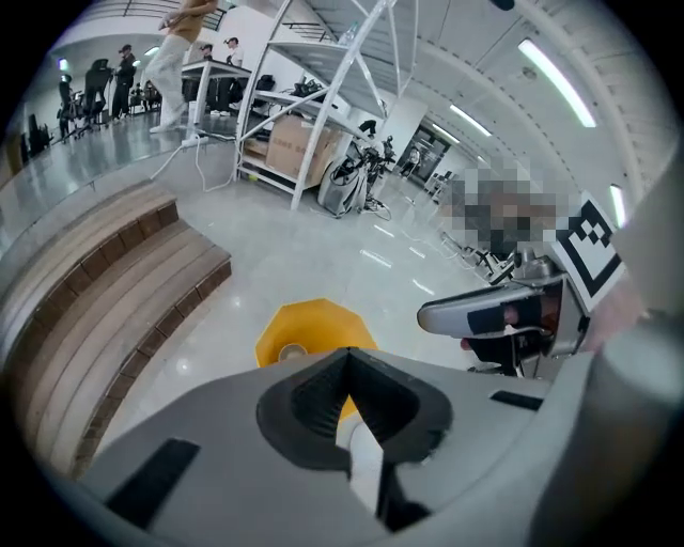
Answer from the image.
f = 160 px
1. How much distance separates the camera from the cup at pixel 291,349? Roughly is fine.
38 centimeters
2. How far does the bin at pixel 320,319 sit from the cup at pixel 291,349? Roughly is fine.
12 centimeters
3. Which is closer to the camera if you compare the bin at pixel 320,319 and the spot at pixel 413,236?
The bin at pixel 320,319
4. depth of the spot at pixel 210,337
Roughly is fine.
41 centimeters
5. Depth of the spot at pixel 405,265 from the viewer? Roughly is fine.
117 centimeters
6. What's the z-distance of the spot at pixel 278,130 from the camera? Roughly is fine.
79 centimeters
